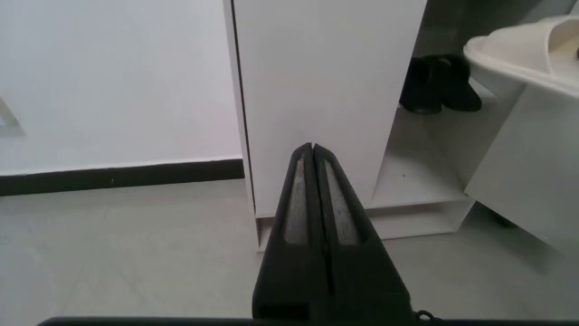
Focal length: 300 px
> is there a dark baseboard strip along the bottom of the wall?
Yes, a dark strip runs along the bottom of the wall.
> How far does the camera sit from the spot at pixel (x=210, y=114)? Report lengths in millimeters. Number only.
676
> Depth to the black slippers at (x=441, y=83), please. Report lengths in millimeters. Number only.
520
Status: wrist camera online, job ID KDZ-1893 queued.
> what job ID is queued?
The queued job ID is KDZ-1893.
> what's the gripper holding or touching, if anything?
It isn't holding or touching any object.
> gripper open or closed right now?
The gripper is closed.
